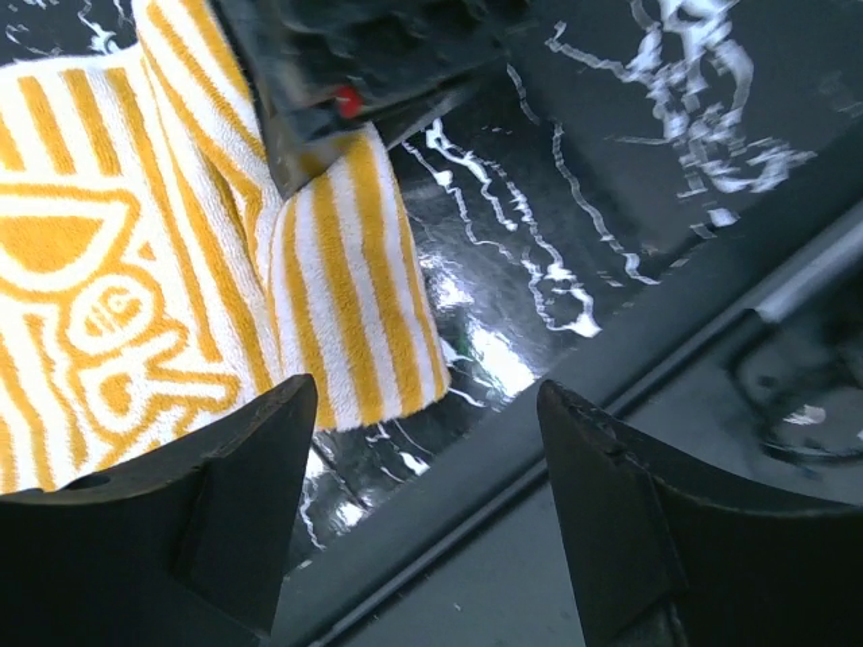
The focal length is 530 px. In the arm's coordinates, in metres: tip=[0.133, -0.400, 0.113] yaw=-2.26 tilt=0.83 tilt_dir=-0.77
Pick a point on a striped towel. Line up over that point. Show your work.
Striped towel: at (166, 289)
Spot straight below the gripper: (417, 372)
Offset right in the picture ≈ -0.104 m
Offset up in the picture ≈ 0.032 m
Picture right, in the arm's axes = (cos(yaw), sin(yaw)) = (cos(-2.26), sin(-2.26)) = (-0.636, -0.772)
Picture up, in the arm's axes = (-sin(yaw), cos(yaw)) = (0.772, -0.636)
Move = offset right × picture right + offset up × picture up = -0.104 × (-0.636, -0.772) + 0.032 × (0.772, -0.636) = (0.091, 0.060) m
New position = tip + move = (0.133, -0.400) + (0.091, 0.060) = (0.224, -0.340) m
Length of the move = √(0.091² + 0.060²) = 0.109 m
Lined up to begin with (within 0.02 m)? 0.109 ≥ 0.02, so no
